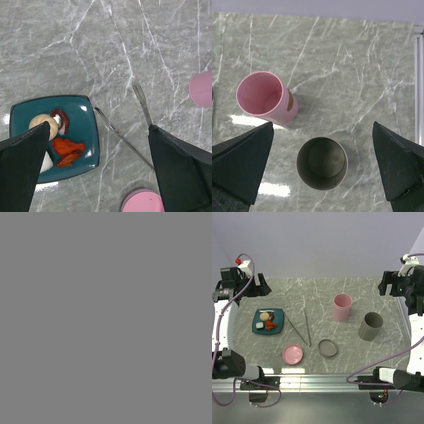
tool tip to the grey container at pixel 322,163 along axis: 9.9 cm
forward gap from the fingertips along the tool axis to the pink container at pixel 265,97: 26.1 cm
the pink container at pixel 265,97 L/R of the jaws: left
